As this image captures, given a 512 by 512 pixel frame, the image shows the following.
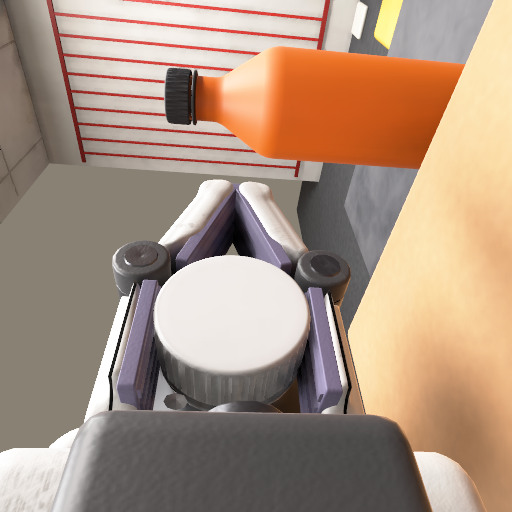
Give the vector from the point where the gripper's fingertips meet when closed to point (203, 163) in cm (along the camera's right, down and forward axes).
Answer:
(-57.3, -101.4, 410.9)

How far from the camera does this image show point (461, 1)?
12.20 inches

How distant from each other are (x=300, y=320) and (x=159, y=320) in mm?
33

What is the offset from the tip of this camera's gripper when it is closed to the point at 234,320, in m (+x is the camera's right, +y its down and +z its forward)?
(0.003, 0.025, -0.047)

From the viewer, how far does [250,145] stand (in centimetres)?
24.3

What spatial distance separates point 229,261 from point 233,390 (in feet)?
0.116

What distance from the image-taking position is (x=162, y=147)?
4.109 metres

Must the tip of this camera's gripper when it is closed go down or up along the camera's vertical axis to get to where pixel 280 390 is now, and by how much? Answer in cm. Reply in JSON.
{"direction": "down", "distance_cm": 4.2}

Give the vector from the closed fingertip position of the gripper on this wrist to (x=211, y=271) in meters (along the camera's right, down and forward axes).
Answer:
(-0.004, 0.014, -0.035)

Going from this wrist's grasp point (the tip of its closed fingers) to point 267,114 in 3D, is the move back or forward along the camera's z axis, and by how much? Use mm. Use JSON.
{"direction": "forward", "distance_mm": 81}

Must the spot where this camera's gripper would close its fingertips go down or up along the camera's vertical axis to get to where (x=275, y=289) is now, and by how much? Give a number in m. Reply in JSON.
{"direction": "down", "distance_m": 0.019}

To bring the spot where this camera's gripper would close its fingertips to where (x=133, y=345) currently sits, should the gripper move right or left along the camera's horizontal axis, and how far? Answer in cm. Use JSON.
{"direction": "left", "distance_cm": 1.8}

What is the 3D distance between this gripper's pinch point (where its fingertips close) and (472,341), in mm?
95

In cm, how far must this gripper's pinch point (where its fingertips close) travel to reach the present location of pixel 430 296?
9.4

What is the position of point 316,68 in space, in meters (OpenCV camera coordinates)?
(0.034, -0.105, 0.214)

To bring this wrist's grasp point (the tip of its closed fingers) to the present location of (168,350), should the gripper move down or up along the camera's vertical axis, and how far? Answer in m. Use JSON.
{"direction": "down", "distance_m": 0.031}

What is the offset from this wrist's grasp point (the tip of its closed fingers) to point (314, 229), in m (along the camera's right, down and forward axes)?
(0.701, -0.304, 4.408)

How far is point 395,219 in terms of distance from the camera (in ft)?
1.345

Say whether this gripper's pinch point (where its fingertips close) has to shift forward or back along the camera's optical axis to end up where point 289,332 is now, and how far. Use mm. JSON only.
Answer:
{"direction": "back", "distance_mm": 48}
